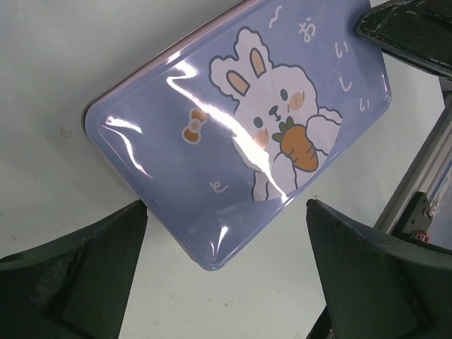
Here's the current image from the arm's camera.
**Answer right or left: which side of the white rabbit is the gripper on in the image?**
left

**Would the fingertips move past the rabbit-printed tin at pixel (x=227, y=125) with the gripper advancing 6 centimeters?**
Yes.

